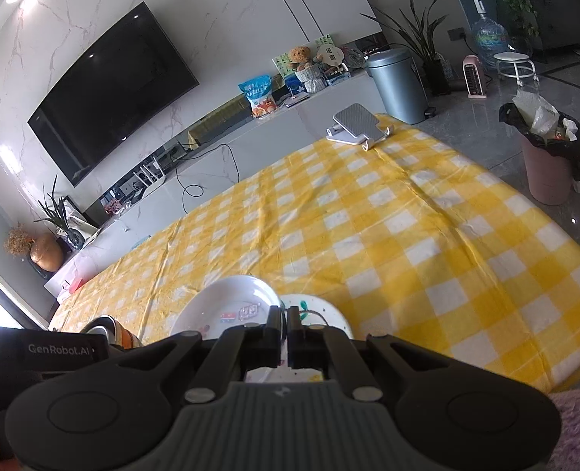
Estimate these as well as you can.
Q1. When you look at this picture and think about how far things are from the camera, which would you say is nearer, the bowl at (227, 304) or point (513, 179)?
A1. The bowl at (227, 304).

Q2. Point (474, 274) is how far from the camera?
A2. 0.198m.

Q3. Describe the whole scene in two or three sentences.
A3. A table covered with a yellow and white checked cloth fills the middle of the view, with white dishes near the black gripper at the bottom and a phone on a stand towards the far end. Behind it, a long white cabinet holds plants, a blue snack bag and other small items, below a large dark screen on a marble-patterned wall. On the right, a bin with a black liner stands on a dark tiled floor, and a water bottle is visible further back.

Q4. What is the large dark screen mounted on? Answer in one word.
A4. Wall

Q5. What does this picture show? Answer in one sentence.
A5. A robot's or hand-held gripper's wrist camera looks across a table with a yellow and white checked cloth and some white dishes on it, with a large dark screen on the wall behind.

